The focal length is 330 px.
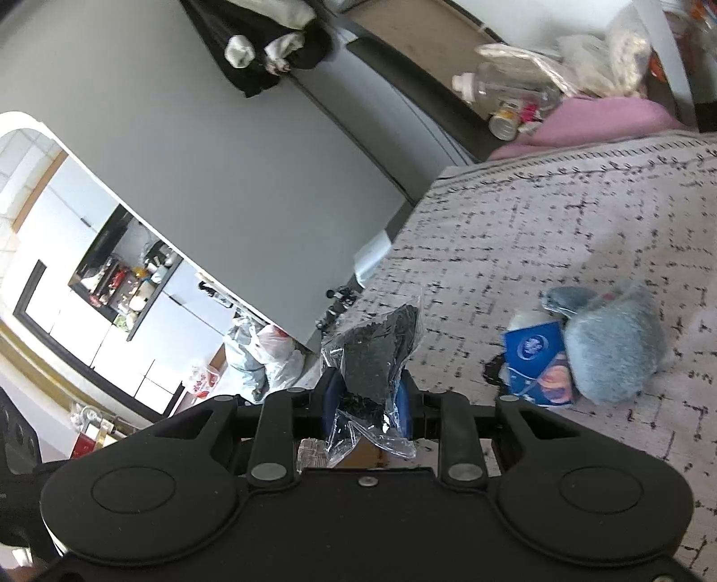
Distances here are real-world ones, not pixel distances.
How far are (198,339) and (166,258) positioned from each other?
2.174ft

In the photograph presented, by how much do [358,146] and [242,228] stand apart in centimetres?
68.2

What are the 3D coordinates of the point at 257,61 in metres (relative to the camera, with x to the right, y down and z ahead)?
(-0.406, -0.860, 0.961)

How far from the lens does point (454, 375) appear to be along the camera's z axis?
34.1cm

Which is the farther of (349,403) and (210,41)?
(210,41)

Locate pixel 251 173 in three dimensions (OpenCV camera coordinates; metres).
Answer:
(-0.486, -0.503, 1.267)

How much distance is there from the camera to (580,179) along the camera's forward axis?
34.3cm

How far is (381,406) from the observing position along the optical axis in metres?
0.122

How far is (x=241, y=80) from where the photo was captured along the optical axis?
105.1cm

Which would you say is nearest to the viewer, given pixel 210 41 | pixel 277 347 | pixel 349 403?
pixel 349 403

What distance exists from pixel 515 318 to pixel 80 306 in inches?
123.54

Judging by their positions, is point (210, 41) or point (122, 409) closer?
point (210, 41)

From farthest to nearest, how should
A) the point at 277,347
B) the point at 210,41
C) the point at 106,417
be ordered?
the point at 106,417 > the point at 277,347 > the point at 210,41

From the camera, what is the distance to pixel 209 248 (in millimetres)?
1224

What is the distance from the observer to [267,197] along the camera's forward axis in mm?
1319

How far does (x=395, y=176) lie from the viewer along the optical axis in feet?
5.153

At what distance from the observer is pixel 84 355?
210.4 cm

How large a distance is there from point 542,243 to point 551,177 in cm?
11.3

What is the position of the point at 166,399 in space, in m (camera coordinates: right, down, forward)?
(-1.830, 0.949, 2.542)

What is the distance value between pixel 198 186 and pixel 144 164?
25.5cm

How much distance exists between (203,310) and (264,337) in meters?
1.166

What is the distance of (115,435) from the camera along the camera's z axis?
207.5 cm

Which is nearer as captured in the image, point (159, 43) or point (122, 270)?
point (159, 43)
